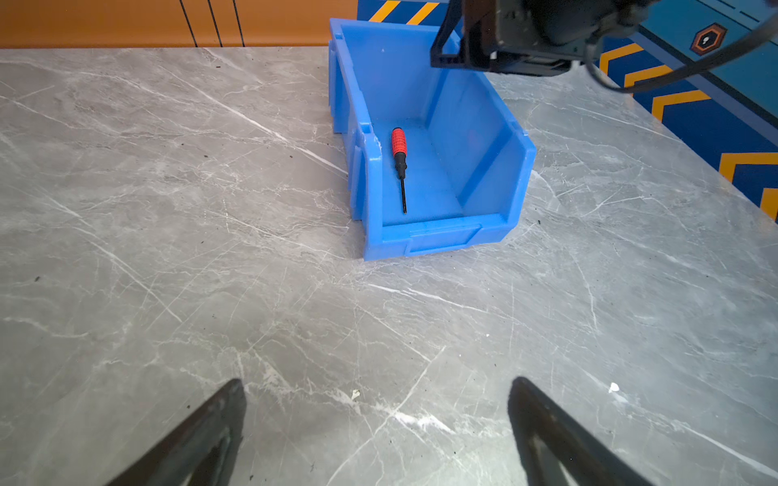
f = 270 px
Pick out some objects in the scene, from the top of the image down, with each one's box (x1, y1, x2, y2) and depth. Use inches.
- blue plastic bin: [329, 19, 536, 260], 12.0 in
- red and black screwdriver: [391, 127, 407, 214], 14.0 in

